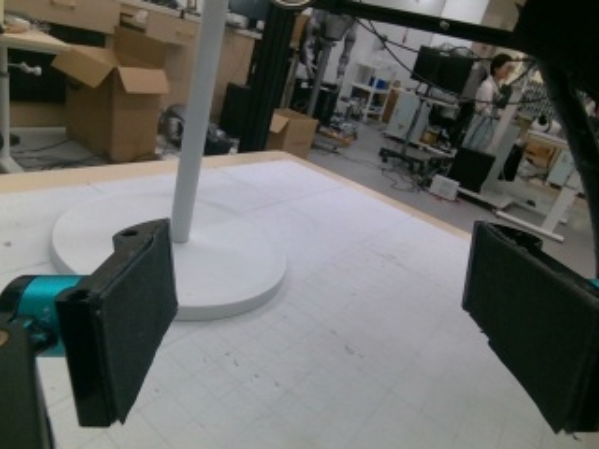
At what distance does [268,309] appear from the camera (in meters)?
0.333

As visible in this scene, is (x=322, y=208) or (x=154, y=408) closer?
(x=154, y=408)

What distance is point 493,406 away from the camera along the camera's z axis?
0.301m

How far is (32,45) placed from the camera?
1304 millimetres

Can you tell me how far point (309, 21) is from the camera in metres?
3.512

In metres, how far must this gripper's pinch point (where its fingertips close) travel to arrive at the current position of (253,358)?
0.188

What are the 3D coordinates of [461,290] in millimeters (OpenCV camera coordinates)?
(180, 74, 461)

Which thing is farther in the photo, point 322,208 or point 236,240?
point 322,208

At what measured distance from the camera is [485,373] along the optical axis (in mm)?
335

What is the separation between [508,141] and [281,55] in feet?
9.421

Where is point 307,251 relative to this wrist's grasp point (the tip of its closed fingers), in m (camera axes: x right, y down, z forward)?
(0.004, 0.022, 0.330)

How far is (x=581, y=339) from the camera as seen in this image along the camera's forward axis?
6.9 cm

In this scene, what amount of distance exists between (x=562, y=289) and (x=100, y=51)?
106.68 inches

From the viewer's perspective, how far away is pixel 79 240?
32.7 cm

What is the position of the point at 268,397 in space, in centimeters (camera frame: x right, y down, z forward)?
(-2.0, 10.8, 25.3)

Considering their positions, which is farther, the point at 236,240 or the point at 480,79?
the point at 480,79

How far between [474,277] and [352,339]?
0.238 meters

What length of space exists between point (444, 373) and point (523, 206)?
3.894 metres

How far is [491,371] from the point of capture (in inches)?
13.40

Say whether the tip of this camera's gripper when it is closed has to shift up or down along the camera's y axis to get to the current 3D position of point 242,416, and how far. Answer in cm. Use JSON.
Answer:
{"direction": "down", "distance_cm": 10.4}

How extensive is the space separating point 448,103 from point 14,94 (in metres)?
3.376

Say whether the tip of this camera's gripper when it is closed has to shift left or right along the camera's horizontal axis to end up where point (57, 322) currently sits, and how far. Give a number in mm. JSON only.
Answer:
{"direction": "left", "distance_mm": 47}

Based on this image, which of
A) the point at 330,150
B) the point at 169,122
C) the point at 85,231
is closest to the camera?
the point at 85,231

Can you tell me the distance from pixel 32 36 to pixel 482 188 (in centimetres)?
334.3

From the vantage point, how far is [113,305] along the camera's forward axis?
6.7 centimetres

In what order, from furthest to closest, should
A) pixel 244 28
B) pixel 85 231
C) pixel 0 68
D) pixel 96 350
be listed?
pixel 244 28 > pixel 0 68 > pixel 85 231 > pixel 96 350

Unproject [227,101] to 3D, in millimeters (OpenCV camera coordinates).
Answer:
(-599, -1014, 3333)
